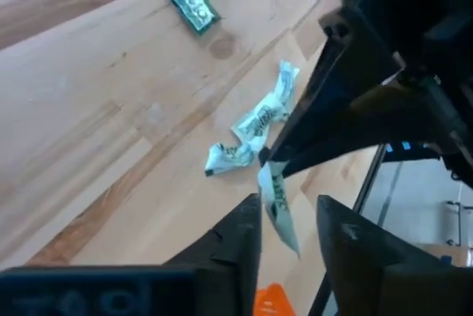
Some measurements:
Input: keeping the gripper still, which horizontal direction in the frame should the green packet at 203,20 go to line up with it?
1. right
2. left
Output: 1. right
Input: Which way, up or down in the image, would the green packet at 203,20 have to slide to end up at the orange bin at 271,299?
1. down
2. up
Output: 1. down
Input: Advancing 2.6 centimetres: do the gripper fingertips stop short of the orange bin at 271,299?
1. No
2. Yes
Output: 2. Yes
